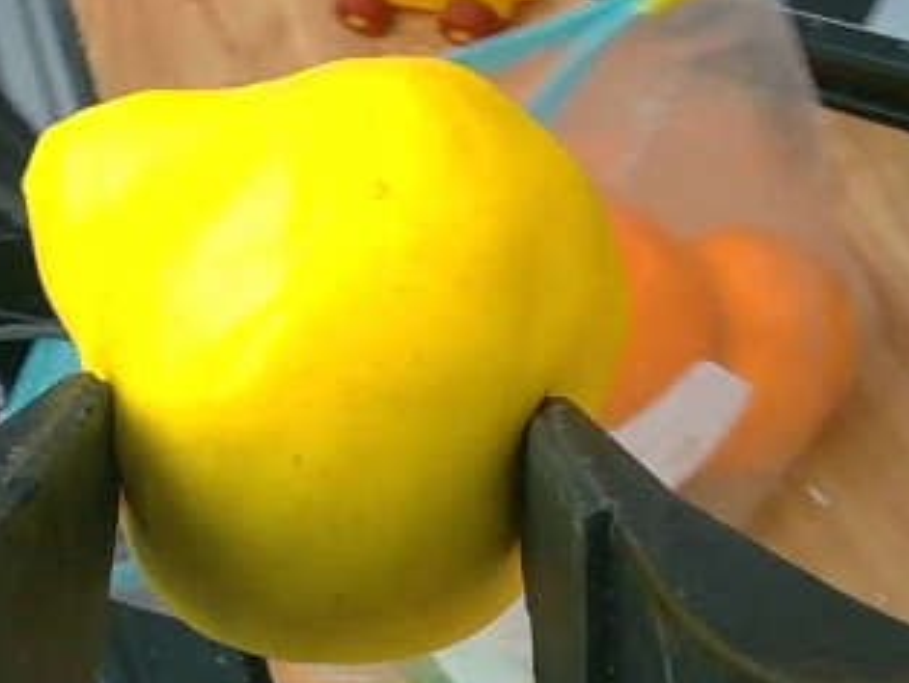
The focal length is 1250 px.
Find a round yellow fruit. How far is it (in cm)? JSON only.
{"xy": [334, 282], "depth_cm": 12.0}
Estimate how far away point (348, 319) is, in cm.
12.0
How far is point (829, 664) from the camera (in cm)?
6.9
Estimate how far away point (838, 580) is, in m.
0.395
